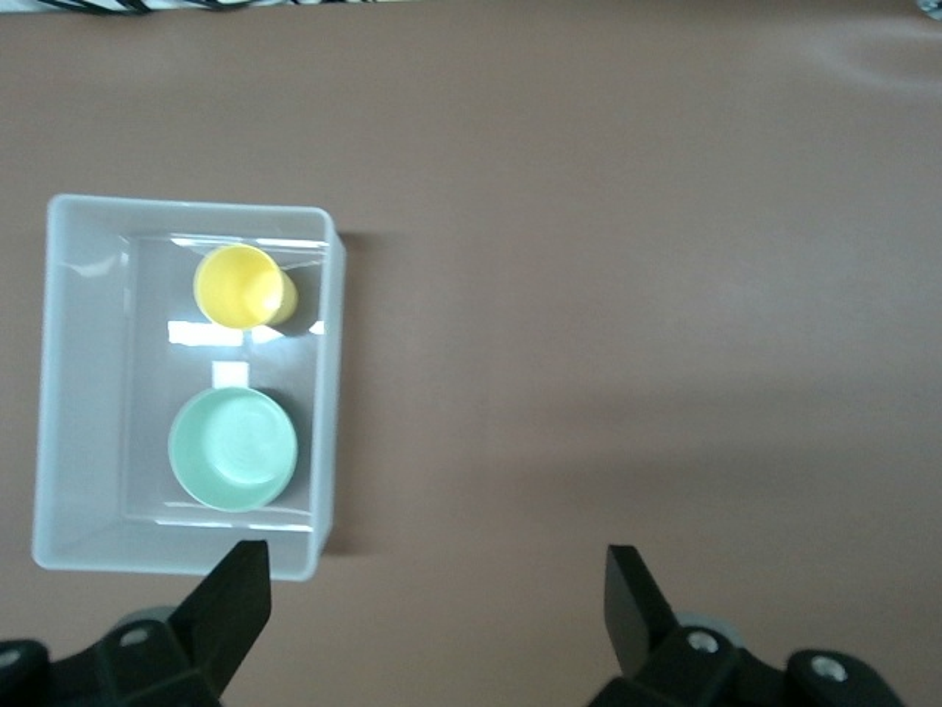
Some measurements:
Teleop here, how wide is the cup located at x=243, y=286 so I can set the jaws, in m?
Best guess: 0.091 meters.

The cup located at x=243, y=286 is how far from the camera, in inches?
Looks like 22.1 inches.

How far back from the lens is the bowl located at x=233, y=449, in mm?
The bowl located at x=233, y=449 sits about 586 millimeters away.

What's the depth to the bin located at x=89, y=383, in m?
Maybe 0.542 meters.

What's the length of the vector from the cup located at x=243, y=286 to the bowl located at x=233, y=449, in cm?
About 16.8 centimeters apart.

